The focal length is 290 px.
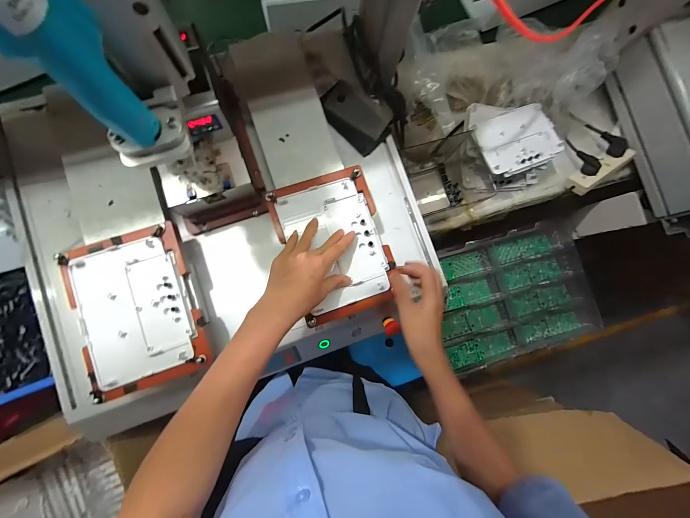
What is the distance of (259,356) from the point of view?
32.2 cm

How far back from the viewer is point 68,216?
48.4 centimetres

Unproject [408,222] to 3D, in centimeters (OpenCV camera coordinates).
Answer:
(11.5, -6.6, 53.1)

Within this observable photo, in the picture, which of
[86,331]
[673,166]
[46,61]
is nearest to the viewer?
[46,61]

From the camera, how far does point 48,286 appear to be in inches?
18.37

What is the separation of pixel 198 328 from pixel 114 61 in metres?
0.320

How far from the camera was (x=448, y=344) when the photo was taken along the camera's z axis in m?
0.829

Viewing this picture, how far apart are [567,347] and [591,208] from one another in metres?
0.809

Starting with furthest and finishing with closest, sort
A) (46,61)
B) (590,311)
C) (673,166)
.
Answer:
(590,311) → (673,166) → (46,61)

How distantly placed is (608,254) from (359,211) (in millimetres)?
1663

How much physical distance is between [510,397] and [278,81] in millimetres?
1214

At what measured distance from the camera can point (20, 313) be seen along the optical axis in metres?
0.557

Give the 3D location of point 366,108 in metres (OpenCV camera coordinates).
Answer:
(0.039, -0.277, 0.535)

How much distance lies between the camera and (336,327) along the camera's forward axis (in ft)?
1.662

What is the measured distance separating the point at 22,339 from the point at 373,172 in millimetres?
734

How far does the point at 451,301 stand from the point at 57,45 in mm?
860

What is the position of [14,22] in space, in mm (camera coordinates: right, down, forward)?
(-166, -118, 146)

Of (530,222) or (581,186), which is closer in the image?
(581,186)

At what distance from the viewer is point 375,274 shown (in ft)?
1.480

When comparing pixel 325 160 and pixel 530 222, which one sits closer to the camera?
pixel 325 160

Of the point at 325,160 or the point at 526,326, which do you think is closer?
the point at 325,160

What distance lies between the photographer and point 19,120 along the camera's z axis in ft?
1.578

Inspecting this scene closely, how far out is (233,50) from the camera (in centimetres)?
50.5
